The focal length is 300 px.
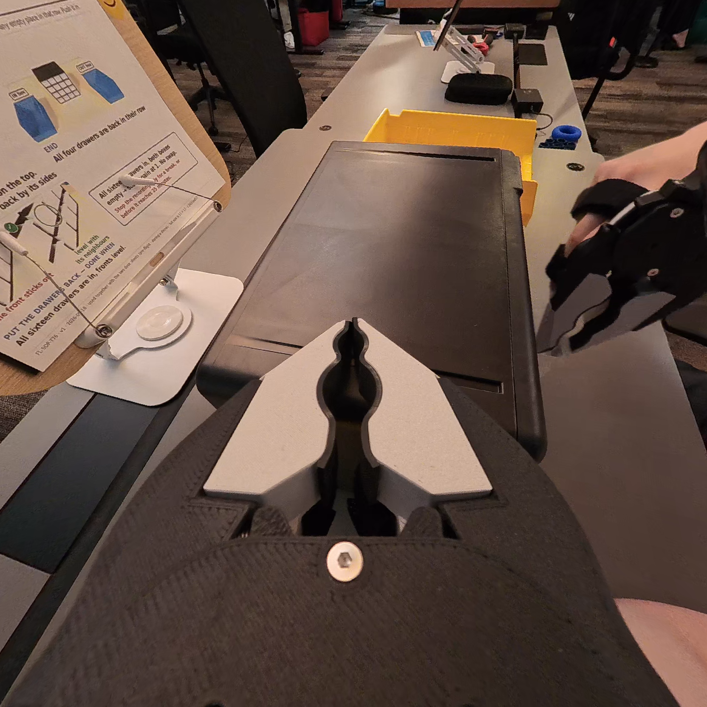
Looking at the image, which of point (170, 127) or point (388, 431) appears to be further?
point (170, 127)

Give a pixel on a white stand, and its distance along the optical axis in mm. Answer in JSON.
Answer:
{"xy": [206, 320], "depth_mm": 439}

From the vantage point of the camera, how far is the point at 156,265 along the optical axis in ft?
0.992

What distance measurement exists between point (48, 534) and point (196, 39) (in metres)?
0.991

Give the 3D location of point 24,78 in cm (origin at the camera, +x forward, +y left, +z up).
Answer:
(22.5, 24.6, 20.6)

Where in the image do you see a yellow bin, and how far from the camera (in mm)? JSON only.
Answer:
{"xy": [455, 132], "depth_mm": 584}

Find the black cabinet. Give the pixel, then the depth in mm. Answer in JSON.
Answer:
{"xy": [392, 270], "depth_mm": 178}

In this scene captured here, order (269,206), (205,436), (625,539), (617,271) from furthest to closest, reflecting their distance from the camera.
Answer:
(269,206) → (625,539) → (617,271) → (205,436)

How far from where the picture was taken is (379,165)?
0.808 ft

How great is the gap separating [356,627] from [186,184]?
0.415 metres

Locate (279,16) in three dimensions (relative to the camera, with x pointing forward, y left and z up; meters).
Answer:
(3.220, 0.801, 3.624)

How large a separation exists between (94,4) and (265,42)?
0.920m

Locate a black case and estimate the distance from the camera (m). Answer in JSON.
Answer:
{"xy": [478, 87], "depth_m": 0.883}

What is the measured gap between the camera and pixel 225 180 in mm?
380

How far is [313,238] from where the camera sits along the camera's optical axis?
199mm

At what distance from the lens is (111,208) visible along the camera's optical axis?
275 millimetres

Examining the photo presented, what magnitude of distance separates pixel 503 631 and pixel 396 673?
16 millimetres

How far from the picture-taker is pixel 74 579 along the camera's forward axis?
0.921ft

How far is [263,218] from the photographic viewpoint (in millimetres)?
576

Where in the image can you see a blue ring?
(566, 133)

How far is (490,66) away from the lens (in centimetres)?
106.8

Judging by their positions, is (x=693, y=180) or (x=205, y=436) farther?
(x=693, y=180)
